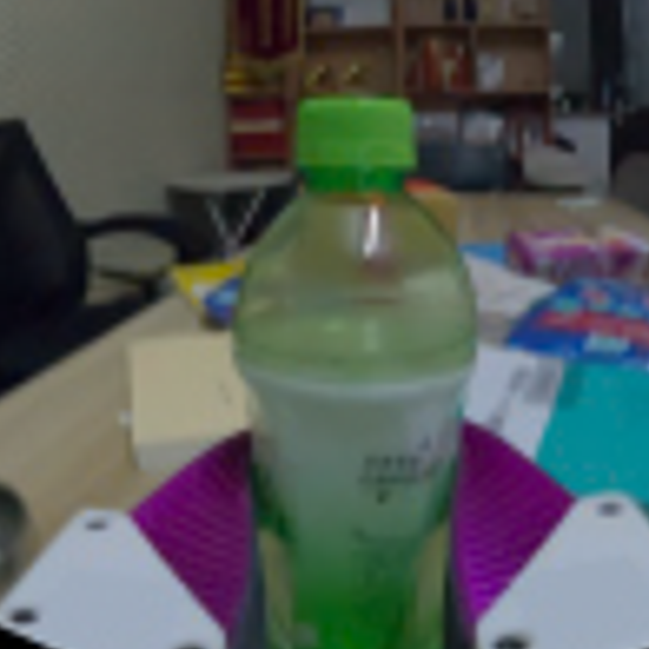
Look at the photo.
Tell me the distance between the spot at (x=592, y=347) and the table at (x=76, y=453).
Best guess: 42 cm.
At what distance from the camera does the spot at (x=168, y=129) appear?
259 cm.
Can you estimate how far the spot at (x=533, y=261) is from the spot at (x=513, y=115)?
Around 257 cm, point to point.
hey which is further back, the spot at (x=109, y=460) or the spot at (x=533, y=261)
I'd go with the spot at (x=533, y=261).
